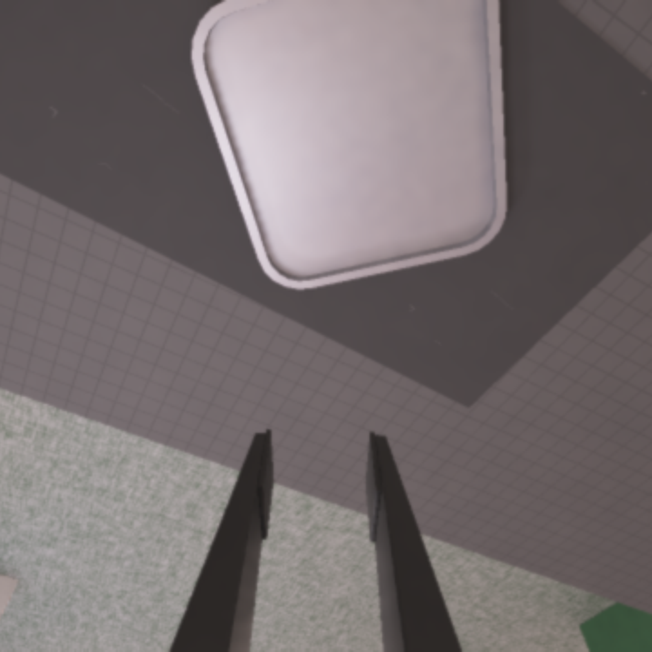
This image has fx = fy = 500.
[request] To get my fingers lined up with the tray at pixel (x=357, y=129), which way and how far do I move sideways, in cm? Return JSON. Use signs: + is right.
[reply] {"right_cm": 2.0}
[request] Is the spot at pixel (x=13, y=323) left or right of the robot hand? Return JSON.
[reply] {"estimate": "left"}
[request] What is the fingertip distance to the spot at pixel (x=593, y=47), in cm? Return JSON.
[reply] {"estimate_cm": 30.3}
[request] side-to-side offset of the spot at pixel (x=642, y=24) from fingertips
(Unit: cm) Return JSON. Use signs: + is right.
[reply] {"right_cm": 18.0}
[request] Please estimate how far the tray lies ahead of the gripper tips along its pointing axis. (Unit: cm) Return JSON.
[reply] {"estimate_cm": 24.5}
